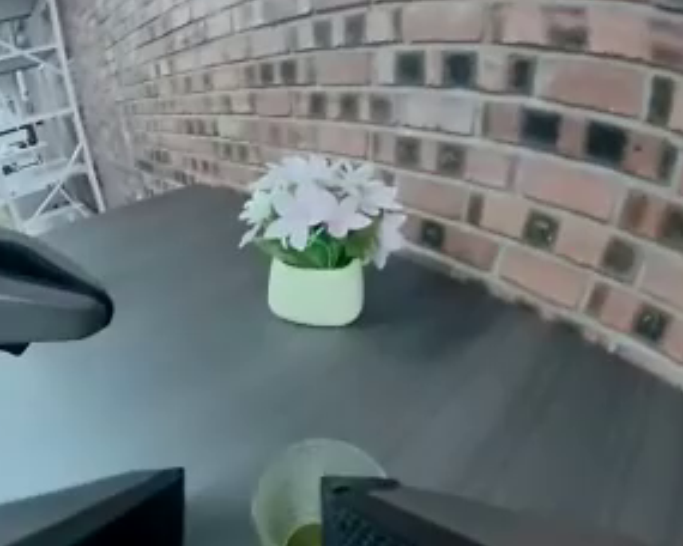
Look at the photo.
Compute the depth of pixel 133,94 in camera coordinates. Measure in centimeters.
I'd say 117.1 cm.
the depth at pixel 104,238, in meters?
Looks like 0.680 m.
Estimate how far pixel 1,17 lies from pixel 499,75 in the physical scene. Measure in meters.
approx 3.215 m
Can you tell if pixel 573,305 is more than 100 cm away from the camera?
nope
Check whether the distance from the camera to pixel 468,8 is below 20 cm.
nope
